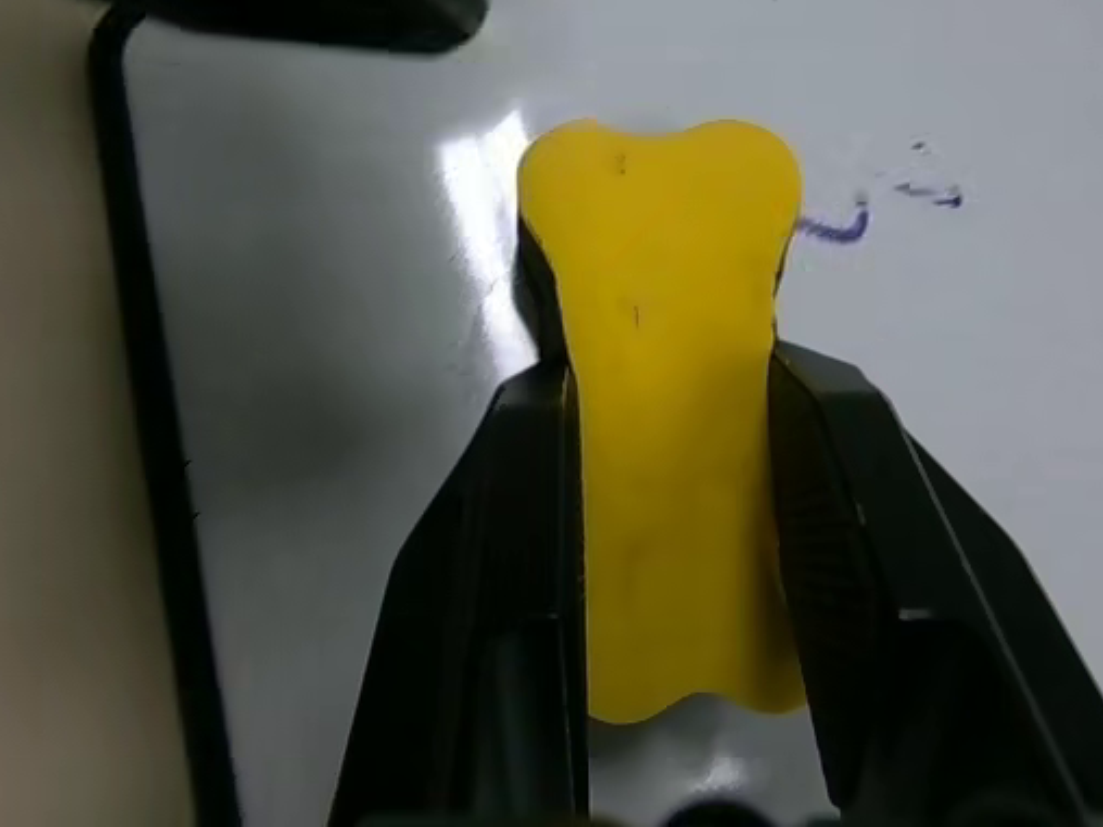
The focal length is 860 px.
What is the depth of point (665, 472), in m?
0.09
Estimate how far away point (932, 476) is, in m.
0.07
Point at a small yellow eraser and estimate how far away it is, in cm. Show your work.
Position in the image: (663, 231)
Endpoints: (659, 137), (662, 708)
Apparent size = √((662 - 659)² + (708 - 137)²) = 571 px
Physical size ≈ 6.5 cm
Depth = focal length · physical size / apparent size = 860 · 6.5 / 571 = 9.8 cm
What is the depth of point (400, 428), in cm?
11.0
